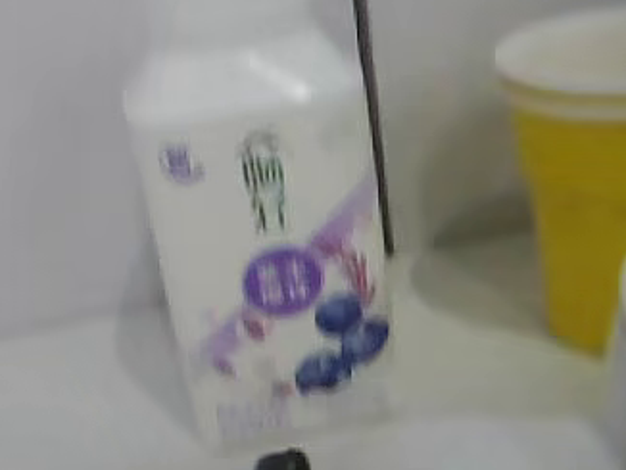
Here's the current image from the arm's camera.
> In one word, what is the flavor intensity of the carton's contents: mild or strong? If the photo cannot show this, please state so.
Unknown.
> What's the camera depth reading for the point at (475, 467) in centimetres? Digits only.
8.6
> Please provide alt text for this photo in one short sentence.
A white carton decorated with blue berries and purple accents stands on a pale surface near a yellow object.
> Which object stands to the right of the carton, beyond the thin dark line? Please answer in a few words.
A yellow cup with a pale rim.
